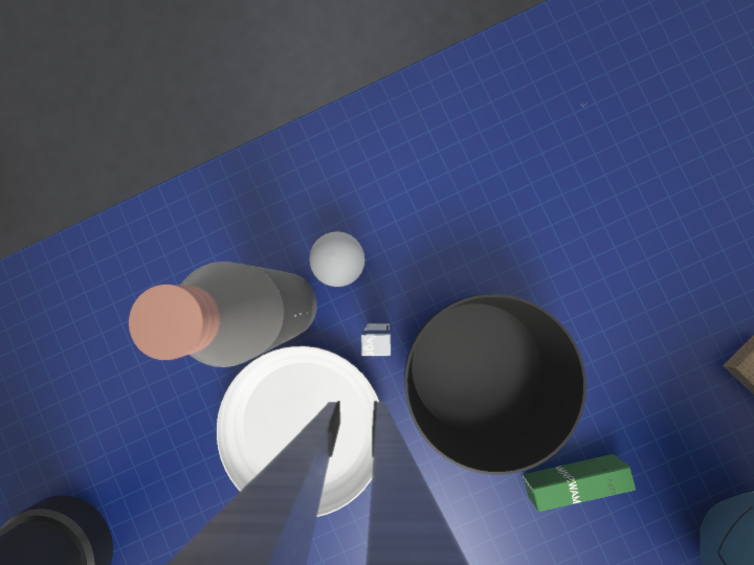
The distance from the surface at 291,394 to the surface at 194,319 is 16 cm.
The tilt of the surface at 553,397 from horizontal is 79°.
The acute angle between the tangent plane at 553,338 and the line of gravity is 7°.
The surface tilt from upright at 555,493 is 90°.
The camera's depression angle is 88°.
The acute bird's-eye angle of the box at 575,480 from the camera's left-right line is 14°.
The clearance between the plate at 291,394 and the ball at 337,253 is 5 cm.
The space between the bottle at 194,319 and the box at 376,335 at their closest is 4 cm.
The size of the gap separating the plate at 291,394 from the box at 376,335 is 2 cm.
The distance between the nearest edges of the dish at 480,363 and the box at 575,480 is 4 cm.
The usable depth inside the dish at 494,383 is 4 cm.
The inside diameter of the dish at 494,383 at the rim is 12 cm.
